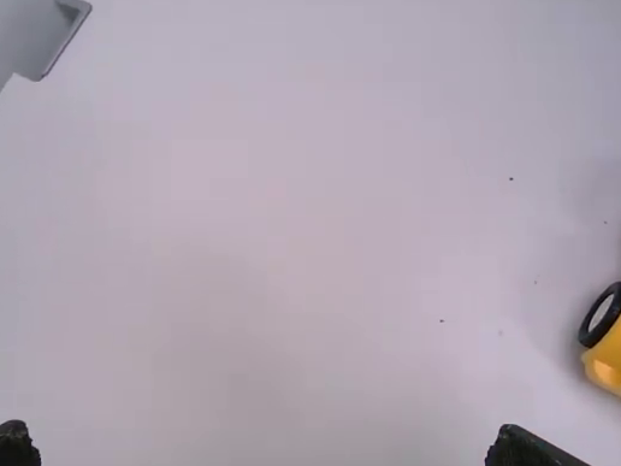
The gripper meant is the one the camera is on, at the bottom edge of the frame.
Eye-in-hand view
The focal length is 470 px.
From the look of it, the toy car is 16.4 cm from the camera.
Horizontally, the toy car is offset from the gripper to the right.
